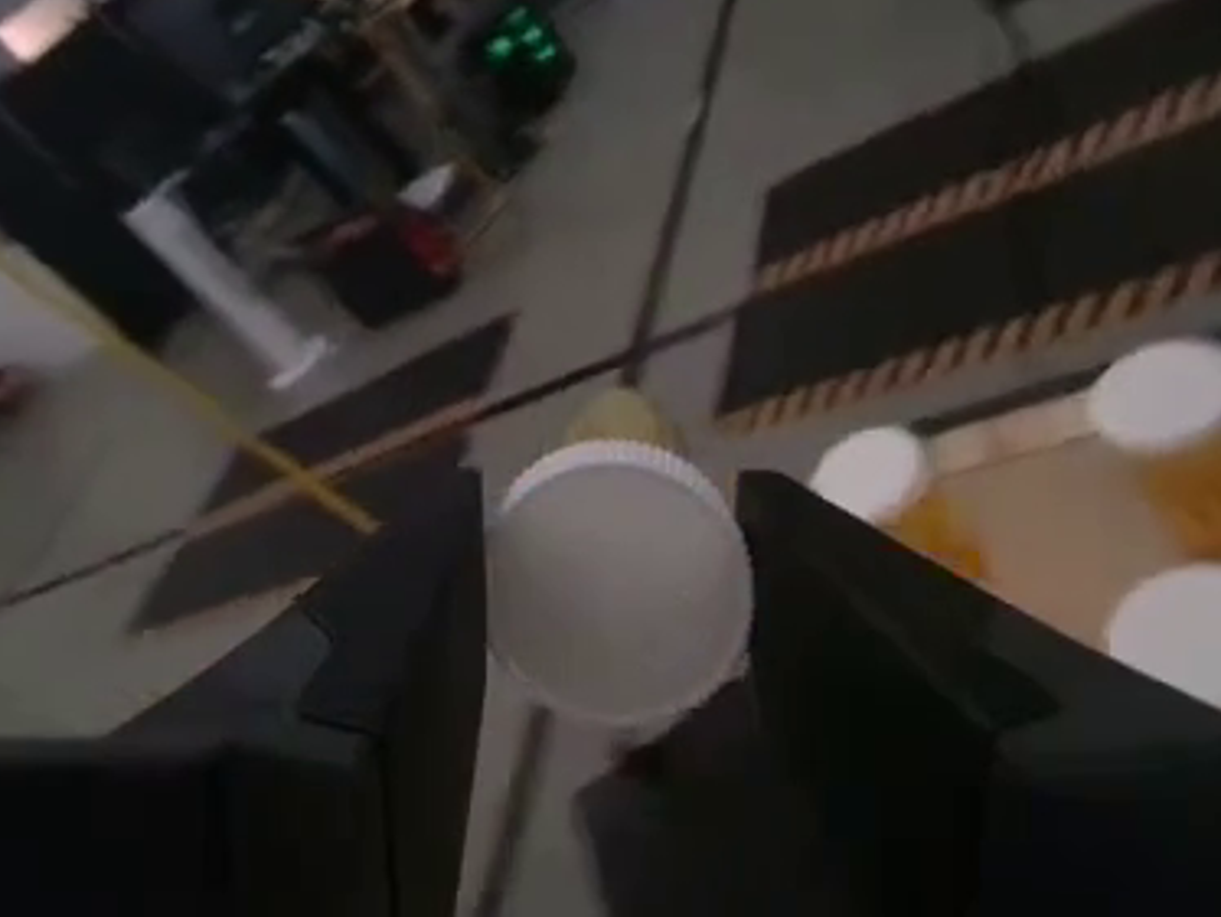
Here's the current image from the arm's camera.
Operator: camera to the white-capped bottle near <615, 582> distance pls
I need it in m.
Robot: 0.101 meters
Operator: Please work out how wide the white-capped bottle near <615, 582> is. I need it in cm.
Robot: 2.7 centimeters
